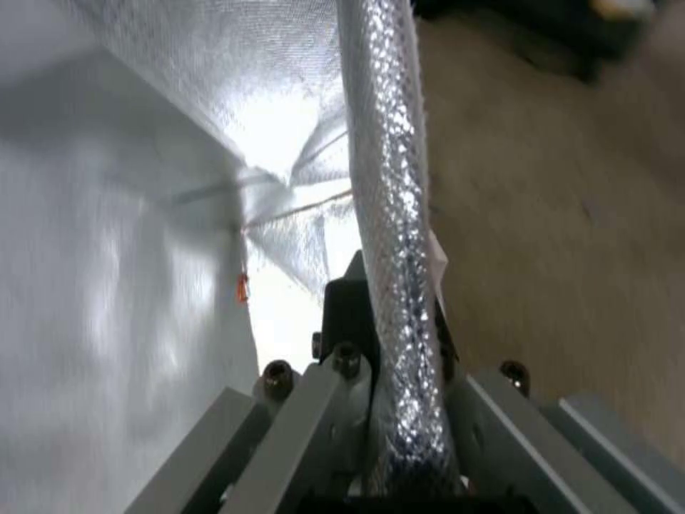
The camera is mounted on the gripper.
shallower of the surface at (667, 415) and the surface at (561, 229): the surface at (667, 415)
the surface at (575, 221) depth estimate: 22 inches
d(the surface at (575, 221), the surface at (667, 415)): 9 inches
spatial distance the surface at (642, 134) to the surface at (666, 83): 5 inches
the surface at (666, 83) depth from viewpoint: 26 inches
the surface at (447, 93) distance from lens: 28 inches
camera range to the surface at (642, 134): 24 inches
